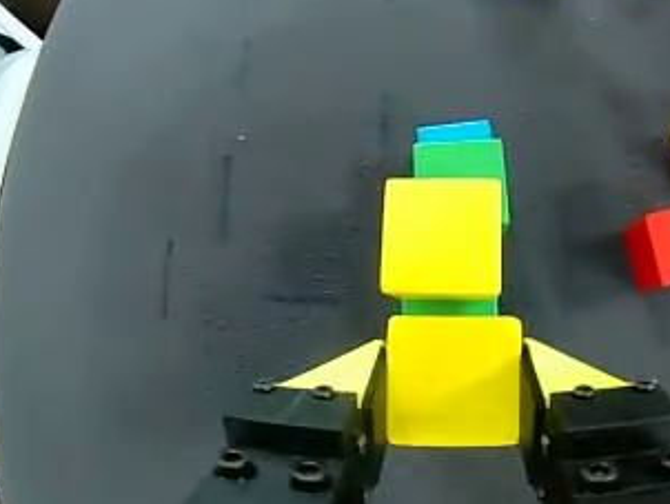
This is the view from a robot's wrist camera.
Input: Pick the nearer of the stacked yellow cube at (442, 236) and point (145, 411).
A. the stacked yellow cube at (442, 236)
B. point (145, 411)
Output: A
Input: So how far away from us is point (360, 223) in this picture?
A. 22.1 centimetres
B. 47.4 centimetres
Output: A
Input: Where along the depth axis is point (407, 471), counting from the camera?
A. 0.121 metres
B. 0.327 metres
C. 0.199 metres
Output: C
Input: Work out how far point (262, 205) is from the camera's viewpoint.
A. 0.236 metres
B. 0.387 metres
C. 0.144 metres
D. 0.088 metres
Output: A
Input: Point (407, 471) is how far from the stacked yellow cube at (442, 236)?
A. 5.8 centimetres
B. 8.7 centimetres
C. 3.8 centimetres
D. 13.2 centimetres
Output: D
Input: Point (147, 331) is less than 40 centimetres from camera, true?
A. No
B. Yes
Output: B
